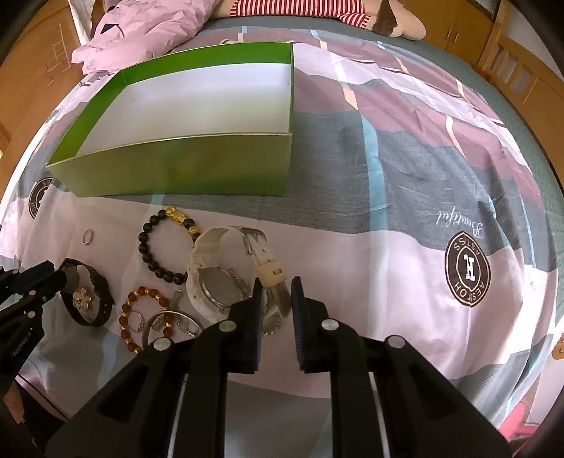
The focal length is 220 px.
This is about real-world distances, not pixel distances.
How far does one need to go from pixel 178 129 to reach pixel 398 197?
0.843 feet

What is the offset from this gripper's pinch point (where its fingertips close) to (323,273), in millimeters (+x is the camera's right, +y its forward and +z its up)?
(32, 33, 2)

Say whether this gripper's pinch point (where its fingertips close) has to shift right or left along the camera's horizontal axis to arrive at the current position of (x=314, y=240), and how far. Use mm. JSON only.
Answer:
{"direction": "right", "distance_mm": 27}

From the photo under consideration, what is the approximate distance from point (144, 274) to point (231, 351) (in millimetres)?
135

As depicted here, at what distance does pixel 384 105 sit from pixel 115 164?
335mm

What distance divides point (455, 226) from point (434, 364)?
14.5 cm

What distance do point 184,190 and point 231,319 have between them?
0.14 meters

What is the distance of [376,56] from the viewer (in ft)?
1.17

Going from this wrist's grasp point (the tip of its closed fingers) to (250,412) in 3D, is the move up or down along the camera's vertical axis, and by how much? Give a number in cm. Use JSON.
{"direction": "down", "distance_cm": 10.0}

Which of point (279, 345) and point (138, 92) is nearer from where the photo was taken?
point (279, 345)

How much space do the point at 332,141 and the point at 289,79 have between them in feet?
0.43

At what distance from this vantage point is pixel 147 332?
0.14 m

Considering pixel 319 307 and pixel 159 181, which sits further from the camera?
pixel 159 181

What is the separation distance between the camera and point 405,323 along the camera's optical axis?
5.51 inches

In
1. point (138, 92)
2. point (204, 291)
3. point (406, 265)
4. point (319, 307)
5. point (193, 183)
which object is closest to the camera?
point (319, 307)

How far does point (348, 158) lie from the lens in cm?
20.5

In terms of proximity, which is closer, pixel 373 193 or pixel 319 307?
pixel 319 307

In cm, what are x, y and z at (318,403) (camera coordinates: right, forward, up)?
(2.9, 12.0, -13.0)

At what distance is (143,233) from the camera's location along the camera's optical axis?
0.555 ft

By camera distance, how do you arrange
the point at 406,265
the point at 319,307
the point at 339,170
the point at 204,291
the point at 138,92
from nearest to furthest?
1. the point at 319,307
2. the point at 204,291
3. the point at 406,265
4. the point at 339,170
5. the point at 138,92

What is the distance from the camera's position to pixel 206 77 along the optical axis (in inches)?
9.78

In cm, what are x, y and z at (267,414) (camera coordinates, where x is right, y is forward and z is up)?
(-0.9, 11.7, -13.7)

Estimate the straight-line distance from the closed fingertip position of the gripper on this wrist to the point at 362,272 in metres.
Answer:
0.07

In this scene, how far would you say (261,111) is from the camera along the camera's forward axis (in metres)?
0.24

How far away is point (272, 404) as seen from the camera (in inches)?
4.76

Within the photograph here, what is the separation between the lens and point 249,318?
3.31 inches

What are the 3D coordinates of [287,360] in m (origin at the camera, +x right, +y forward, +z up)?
(0.006, 0.136, -0.095)
